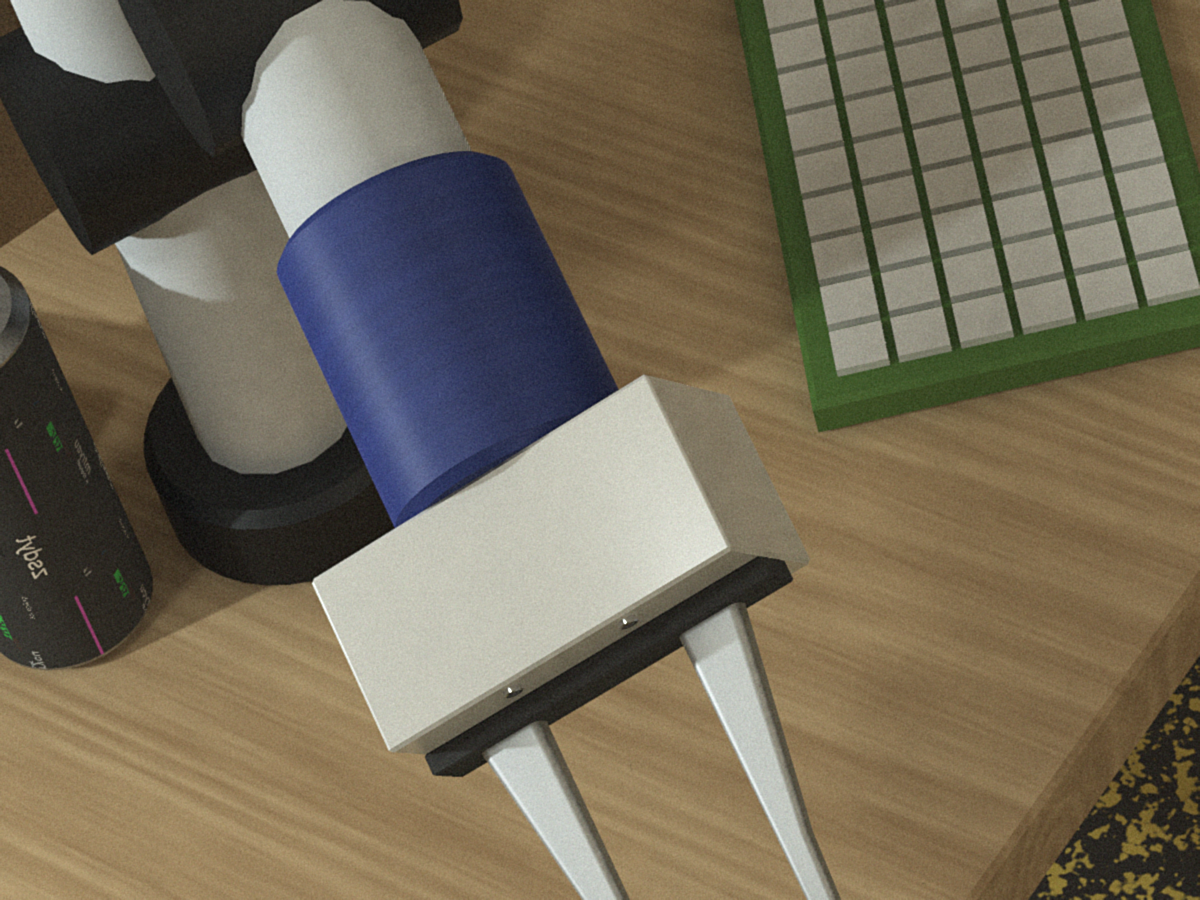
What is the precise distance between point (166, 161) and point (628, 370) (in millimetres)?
208

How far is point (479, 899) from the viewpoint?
4.292ft

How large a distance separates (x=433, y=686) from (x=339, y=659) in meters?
0.274

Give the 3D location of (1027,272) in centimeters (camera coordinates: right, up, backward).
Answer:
(12.9, 5.4, -139.6)

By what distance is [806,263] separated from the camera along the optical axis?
1422 millimetres

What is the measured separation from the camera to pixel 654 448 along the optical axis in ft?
3.565

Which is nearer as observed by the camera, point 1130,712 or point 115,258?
point 1130,712

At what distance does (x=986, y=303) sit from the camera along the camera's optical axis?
1.392 metres

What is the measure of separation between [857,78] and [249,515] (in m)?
0.248

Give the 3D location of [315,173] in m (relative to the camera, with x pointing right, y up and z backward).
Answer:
(-0.070, 0.068, -1.131)

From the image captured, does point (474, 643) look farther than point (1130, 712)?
No

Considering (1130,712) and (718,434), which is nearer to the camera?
(718,434)

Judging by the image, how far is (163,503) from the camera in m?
1.399

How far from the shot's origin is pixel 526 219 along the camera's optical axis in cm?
113.3

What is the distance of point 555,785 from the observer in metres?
1.113

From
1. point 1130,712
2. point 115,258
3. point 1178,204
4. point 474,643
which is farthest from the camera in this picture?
point 115,258

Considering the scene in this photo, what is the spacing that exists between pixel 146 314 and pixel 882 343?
221 millimetres

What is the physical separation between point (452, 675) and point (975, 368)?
32.3cm

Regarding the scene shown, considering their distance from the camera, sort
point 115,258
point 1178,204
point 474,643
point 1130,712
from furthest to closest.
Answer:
point 115,258 > point 1178,204 > point 1130,712 > point 474,643

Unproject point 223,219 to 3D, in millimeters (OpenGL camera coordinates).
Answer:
(-106, 65, -1307)

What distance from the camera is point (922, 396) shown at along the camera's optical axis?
4.546ft

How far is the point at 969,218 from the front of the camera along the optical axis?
1.416 meters

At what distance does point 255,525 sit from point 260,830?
3.72 inches
